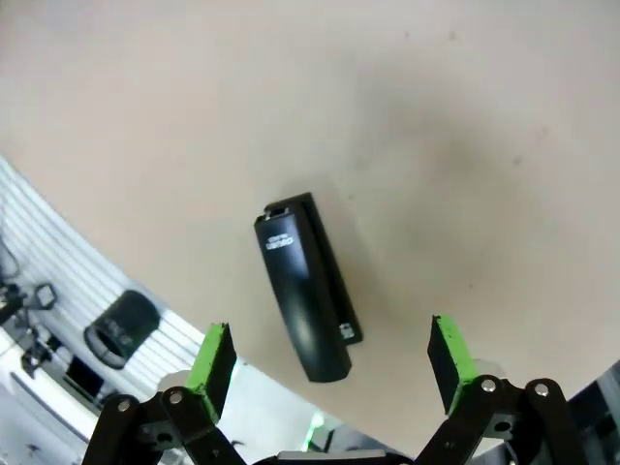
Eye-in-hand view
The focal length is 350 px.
How far away does point 534,283 sit from the point where this was shot? Reply in plain English.
8 inches or so.
Point 402,376 and point 163,102: which of them is farther from the lens? Reply in plain English.
Point 402,376.
delta depth point 123,139 vs point 467,417? Reply in plain English.
It's 6 inches deeper.
Give me the depth of point 316,348. Reply in plain English.
It's about 8 inches away.
